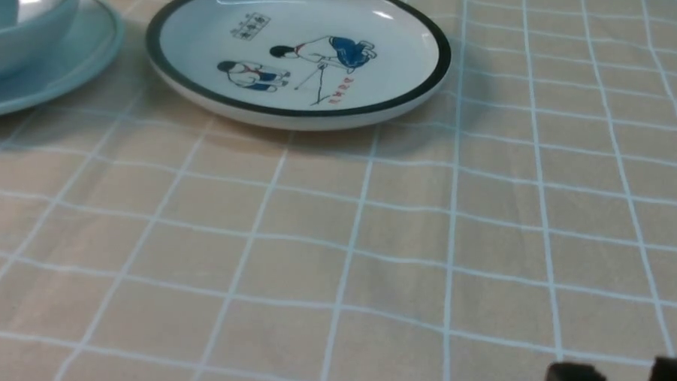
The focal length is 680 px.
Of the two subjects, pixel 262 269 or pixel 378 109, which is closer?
pixel 262 269

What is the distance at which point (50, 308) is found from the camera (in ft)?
0.934

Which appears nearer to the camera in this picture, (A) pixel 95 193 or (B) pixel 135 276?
(B) pixel 135 276

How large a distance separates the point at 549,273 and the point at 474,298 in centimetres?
4.4

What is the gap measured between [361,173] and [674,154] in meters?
0.195

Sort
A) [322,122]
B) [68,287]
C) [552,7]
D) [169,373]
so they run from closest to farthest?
[169,373] < [68,287] < [322,122] < [552,7]

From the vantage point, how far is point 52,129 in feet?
1.255

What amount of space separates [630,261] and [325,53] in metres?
0.239

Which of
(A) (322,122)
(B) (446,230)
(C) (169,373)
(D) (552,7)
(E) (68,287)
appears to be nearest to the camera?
(C) (169,373)

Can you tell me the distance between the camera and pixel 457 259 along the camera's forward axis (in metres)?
0.323

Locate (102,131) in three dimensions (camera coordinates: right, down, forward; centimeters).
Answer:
(-12.9, -3.2, 38.5)

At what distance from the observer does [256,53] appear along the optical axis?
457 mm

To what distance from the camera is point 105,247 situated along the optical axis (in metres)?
0.315

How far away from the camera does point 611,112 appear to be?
0.441 metres

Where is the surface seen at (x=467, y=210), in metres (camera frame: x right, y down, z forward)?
(0.068, 0.010, 0.353)

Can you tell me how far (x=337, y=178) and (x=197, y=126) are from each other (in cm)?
8.9

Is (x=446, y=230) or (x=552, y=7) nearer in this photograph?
(x=446, y=230)

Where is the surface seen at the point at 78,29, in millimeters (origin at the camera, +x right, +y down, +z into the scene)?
(-159, -98, 436)

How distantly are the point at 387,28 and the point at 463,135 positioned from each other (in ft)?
0.391

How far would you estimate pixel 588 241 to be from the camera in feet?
1.117

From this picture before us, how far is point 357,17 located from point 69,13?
0.636ft

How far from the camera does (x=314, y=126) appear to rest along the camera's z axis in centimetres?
37.5

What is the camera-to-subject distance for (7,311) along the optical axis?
0.282 m
